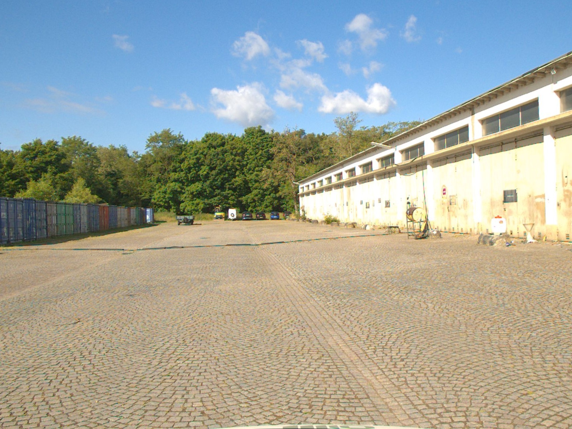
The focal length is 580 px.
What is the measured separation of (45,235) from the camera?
40160 mm

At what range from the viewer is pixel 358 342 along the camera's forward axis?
6.82 meters

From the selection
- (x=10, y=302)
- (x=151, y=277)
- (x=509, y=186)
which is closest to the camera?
(x=10, y=302)

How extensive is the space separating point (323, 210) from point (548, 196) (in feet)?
157

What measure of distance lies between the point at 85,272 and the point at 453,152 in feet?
59.3

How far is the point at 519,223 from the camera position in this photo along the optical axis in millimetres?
21890

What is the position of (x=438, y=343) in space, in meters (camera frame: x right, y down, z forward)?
(1.69, 1.37, 6.39)

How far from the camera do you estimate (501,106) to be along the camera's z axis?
22589mm

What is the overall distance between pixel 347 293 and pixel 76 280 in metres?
7.88

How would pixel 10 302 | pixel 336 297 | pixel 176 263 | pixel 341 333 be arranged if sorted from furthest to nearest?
pixel 176 263 > pixel 10 302 > pixel 336 297 > pixel 341 333

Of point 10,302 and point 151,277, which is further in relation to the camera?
point 151,277

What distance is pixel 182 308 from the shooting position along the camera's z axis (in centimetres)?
927

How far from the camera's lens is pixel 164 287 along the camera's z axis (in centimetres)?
1224

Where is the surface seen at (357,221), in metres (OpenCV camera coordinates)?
(6.23, 0.58, 50.22)

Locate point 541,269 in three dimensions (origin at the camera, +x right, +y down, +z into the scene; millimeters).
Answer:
(5445, 1103, 12182)

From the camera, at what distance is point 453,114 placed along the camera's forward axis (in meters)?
27.2

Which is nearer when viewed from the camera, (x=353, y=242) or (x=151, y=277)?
(x=151, y=277)

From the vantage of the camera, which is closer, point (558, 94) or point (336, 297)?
point (336, 297)

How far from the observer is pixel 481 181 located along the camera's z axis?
82.3 feet

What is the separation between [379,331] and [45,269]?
14341 mm

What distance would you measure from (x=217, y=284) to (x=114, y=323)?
4.55 metres

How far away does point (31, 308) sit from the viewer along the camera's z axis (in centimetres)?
993

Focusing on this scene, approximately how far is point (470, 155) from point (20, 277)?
755 inches
